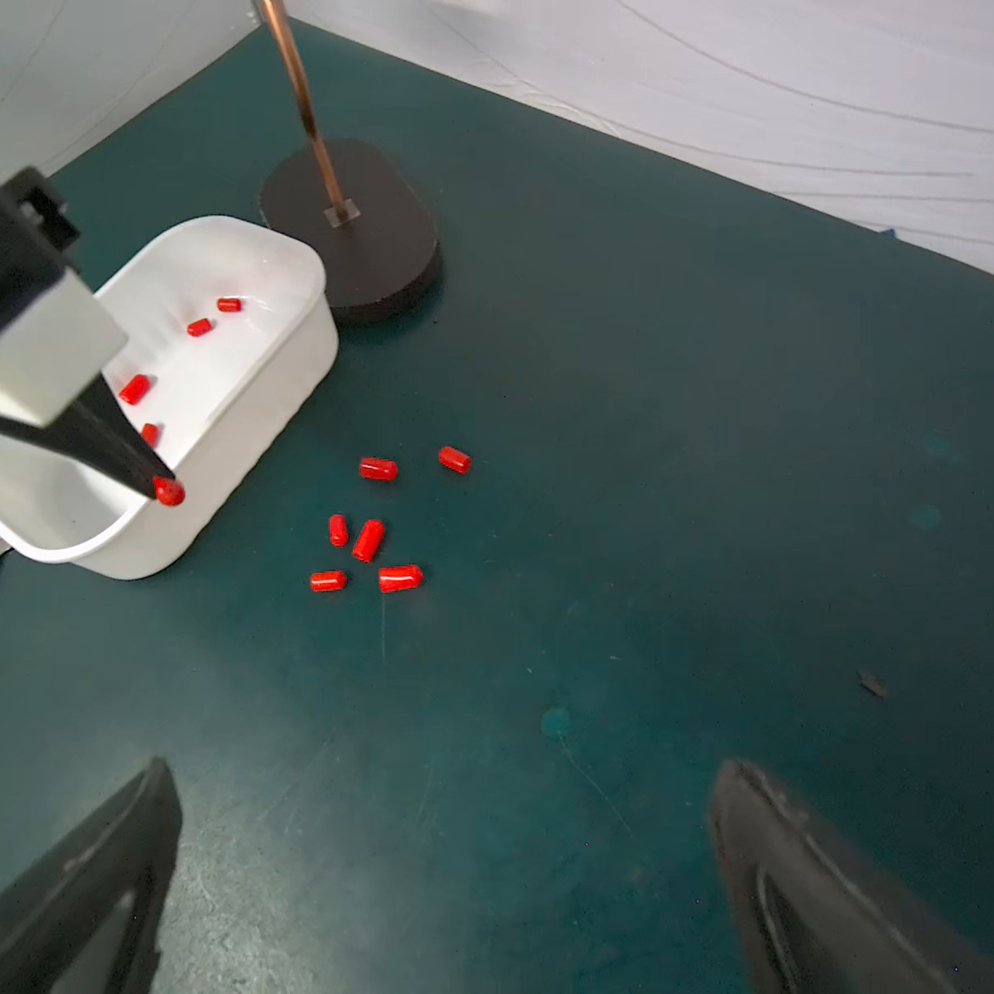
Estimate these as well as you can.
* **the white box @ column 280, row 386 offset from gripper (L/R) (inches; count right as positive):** -4
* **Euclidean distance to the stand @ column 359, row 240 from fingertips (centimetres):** 44
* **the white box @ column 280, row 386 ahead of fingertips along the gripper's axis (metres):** 0.30
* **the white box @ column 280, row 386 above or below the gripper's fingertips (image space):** above
